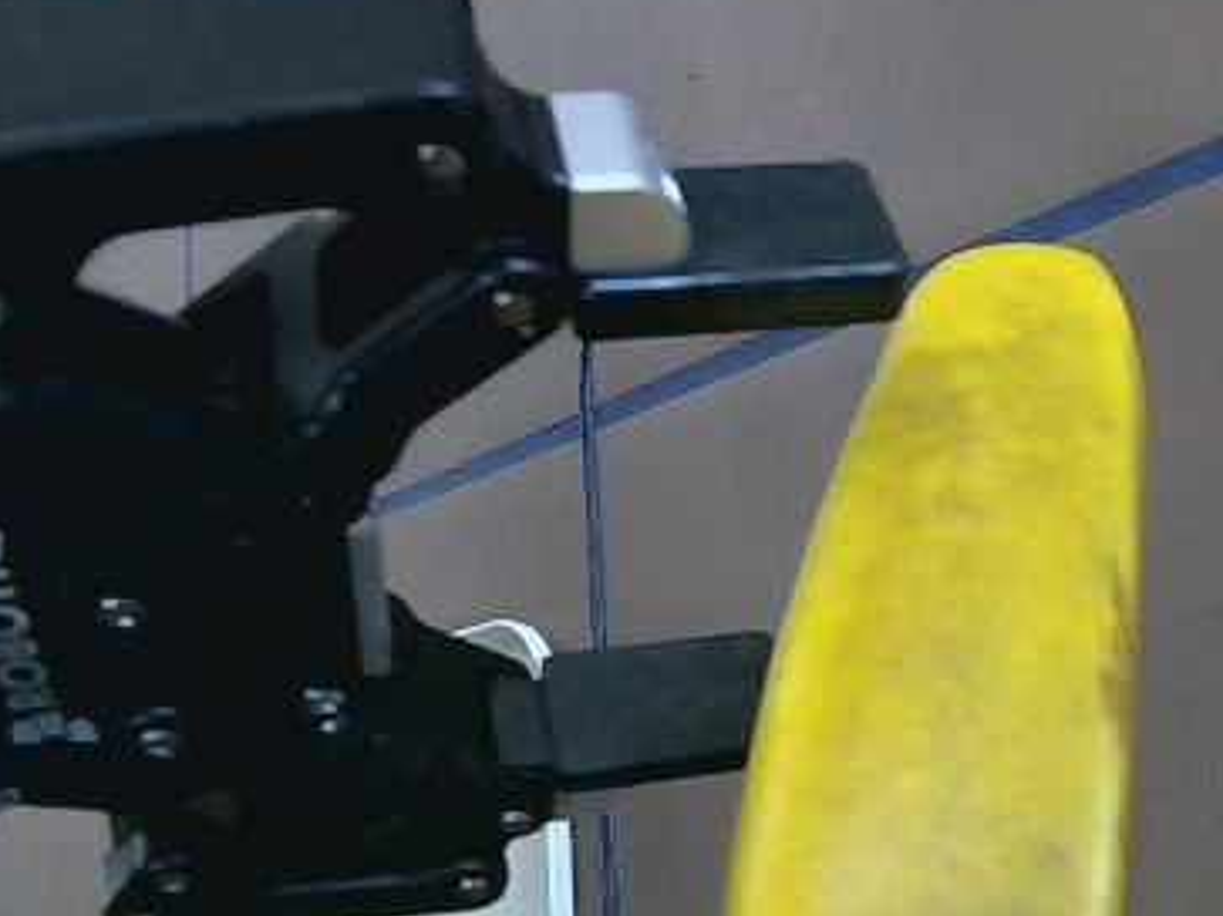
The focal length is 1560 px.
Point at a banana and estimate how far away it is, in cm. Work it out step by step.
Location: (924, 897)
Opposite edges: (750, 764), (1126, 788)
Apparent size = sqrt((1126 - 750)^2 + (788 - 764)^2) = 377 px
True size ≈ 3.3 cm
Distance from the camera = focal length * true size / apparent size = 1560 * 3.3 / 377 = 13.7 cm
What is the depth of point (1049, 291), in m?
0.172
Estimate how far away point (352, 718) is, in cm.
21.5
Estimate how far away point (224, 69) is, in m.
0.156
